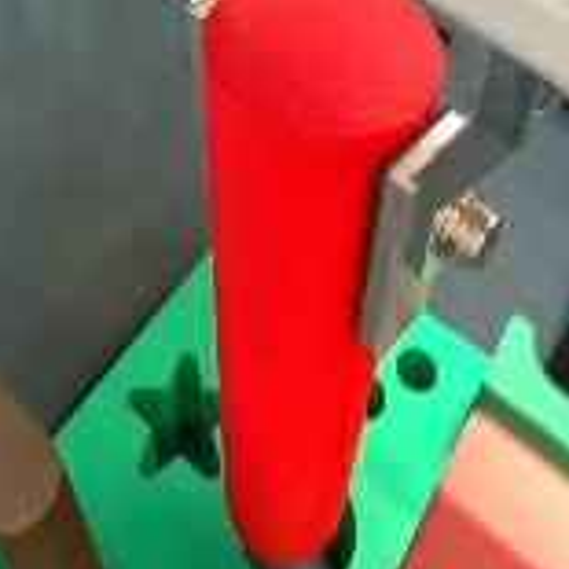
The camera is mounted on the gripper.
Q: Please report the distance between the lens and the spot at (218, 31).
A: 5 inches.
Q: What's nearer the camera in this picture, the spot at (255, 435) or the spot at (181, 339)?
A: The spot at (255, 435).
Q: checking depth order, the spot at (42, 530) or the spot at (321, 218) nearer the camera?
A: The spot at (321, 218).
Q: What depth would a depth sensor at the camera report for the spot at (240, 387)?
A: 6 inches.
